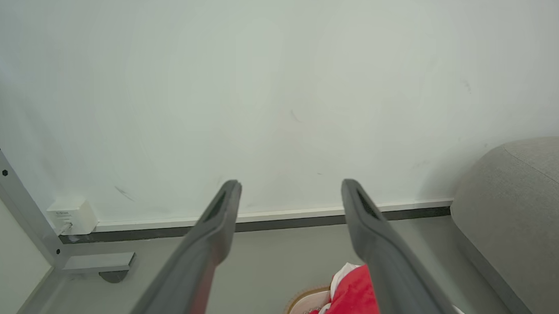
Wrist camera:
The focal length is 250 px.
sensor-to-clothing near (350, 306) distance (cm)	41
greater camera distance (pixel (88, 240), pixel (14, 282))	pixel (88, 240)
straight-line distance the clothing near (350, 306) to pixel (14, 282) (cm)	68
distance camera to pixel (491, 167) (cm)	53
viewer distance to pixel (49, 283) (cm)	57
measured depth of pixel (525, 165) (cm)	47
